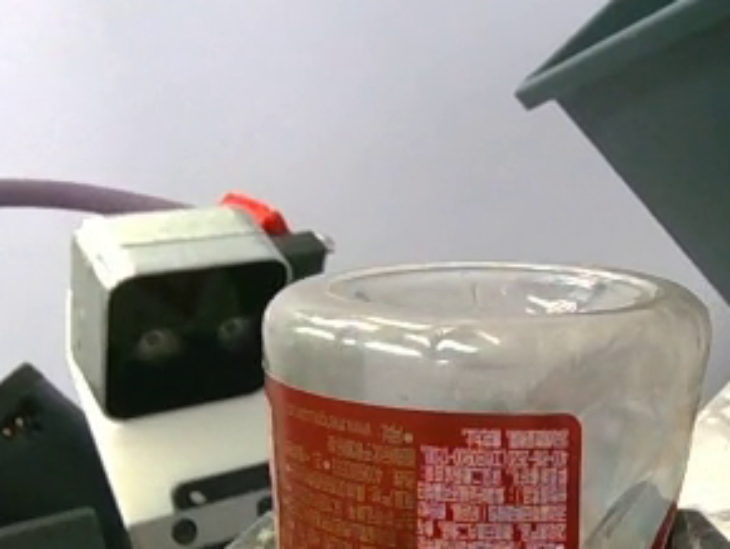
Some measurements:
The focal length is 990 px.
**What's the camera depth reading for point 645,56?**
about 16.9 inches

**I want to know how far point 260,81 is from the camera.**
about 31.5 inches

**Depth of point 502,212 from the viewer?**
about 33.1 inches

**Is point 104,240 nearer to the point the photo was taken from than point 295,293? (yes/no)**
no

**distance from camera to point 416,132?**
about 32.5 inches

